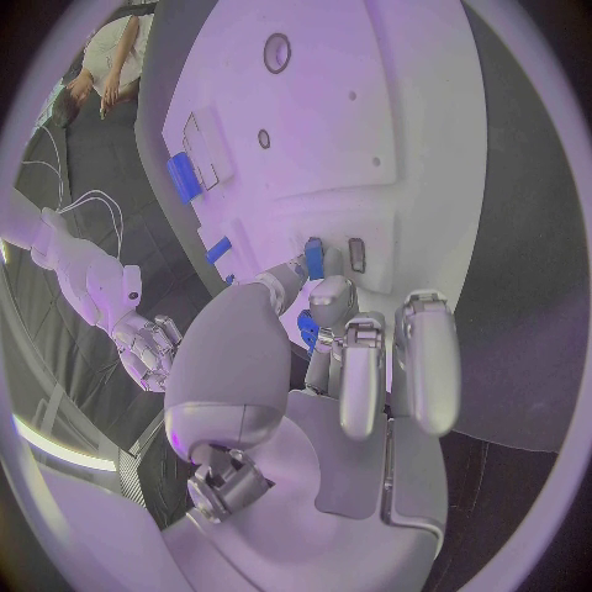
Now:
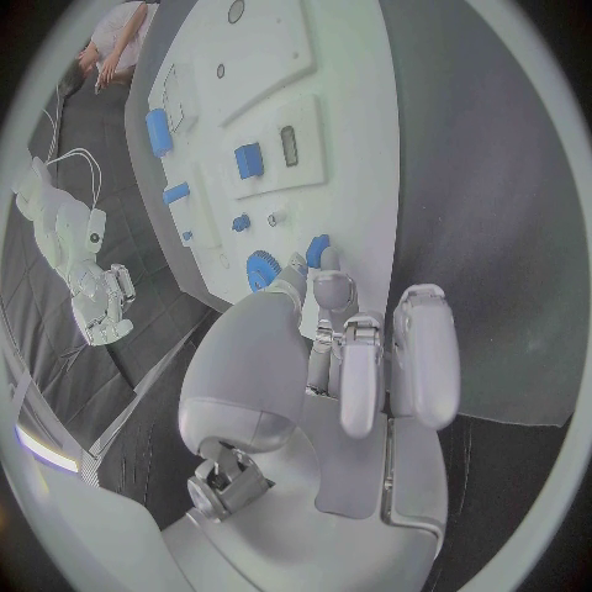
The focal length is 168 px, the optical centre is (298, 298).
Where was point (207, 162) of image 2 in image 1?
[252, 224]
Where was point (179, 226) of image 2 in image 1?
[218, 265]
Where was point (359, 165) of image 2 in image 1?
[426, 287]
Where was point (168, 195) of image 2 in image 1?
[211, 254]
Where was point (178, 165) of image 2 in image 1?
[212, 212]
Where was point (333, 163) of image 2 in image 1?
[402, 278]
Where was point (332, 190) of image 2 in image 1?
[396, 296]
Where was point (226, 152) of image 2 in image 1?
[277, 226]
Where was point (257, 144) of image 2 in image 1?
[320, 240]
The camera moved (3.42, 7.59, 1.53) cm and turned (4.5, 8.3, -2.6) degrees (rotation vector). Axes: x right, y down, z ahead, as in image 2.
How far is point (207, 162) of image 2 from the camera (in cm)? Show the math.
In image 1: (252, 224)
Lens distortion: too large to triangulate
Depth by eye ≈ 16.3 cm
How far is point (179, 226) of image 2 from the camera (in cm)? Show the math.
In image 1: (218, 265)
Lens distortion: too large to triangulate
Depth by eye ≈ 27.2 cm
